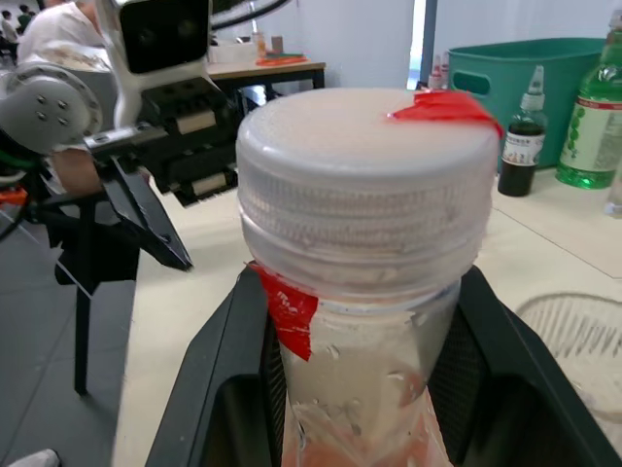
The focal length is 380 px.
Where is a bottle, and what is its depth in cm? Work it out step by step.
Pixel: (528, 125)
Edges: (510, 196), (543, 66)
Size in pixels = sqrt((543 - 510)**2 + (196 - 66)**2) = 134 px
True size ~ 14.6 cm
Depth = focal length * true size / size in pixels = 380 * 14.6 / 134 = 41.4 cm
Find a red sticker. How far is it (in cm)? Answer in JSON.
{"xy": [293, 308], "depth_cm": 6.0}
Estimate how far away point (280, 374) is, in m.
0.07
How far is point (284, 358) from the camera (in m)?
0.07
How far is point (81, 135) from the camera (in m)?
0.25
